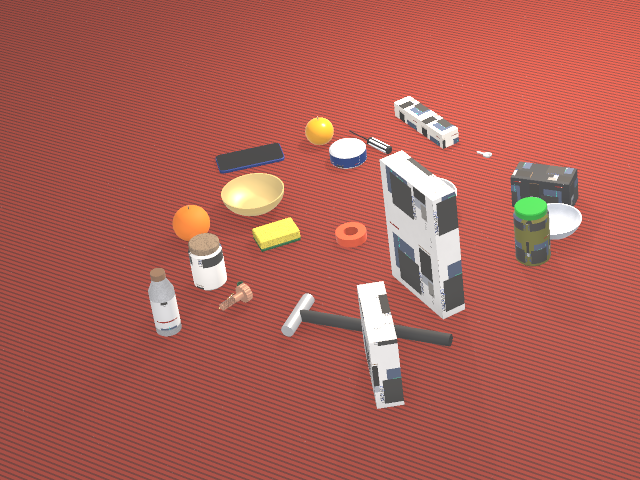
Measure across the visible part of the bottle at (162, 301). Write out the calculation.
Actual size ~ 4.8 cm
Edges: (151, 304), (175, 299)
Size in pixels = sqrt((175 - 151)**2 + (304 - 299)**2) = 25 px
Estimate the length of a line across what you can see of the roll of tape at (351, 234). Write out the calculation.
Actual size ~ 6.7 cm
Edges: (335, 234), (366, 234)
Size in pixels = 366 - 335 = 31 px
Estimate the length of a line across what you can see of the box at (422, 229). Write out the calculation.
Actual size ~ 30.5 cm
Edges: (415, 161), (432, 309)
Size in pixels = sqrt((432 - 415)**2 + (309 - 161)**2) = 149 px
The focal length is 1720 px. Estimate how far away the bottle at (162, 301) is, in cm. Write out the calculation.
Distance = focal length * actual size / size in pixels = 1720 * 4.8 / 25 = 330.2 cm
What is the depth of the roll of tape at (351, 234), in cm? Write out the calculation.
Distance = focal length * actual size / size in pixels = 1720 * 6.7 / 31 = 371.7 cm
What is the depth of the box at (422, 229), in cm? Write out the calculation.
Distance = focal length * actual size / size in pixels = 1720 * 30.5 / 149 = 352.1 cm
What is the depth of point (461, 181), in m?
3.831
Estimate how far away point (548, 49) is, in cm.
426.5
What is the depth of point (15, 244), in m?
3.829
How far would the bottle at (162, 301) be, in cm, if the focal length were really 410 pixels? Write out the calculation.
Distance = focal length * actual size / size in pixels = 410 * 4.8 / 25 = 78.7 cm
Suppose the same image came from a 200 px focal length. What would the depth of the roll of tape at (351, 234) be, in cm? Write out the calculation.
Distance = focal length * actual size / size in pixels = 200 * 6.7 / 31 = 43.2 cm
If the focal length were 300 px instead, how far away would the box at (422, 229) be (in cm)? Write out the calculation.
Distance = focal length * actual size / size in pixels = 300 * 30.5 / 149 = 61.4 cm
